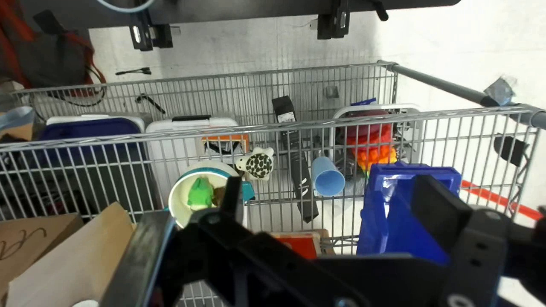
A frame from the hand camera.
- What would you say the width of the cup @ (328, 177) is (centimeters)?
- Somewhere near 5.0 centimeters.
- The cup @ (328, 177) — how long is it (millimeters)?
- It's about 76 millimeters long.
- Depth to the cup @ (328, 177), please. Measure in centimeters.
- Roughly 53.6 centimeters.
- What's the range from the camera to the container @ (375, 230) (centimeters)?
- 50.0 centimeters.
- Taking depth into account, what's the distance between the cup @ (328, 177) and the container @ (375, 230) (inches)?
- Close to 4.5 inches.
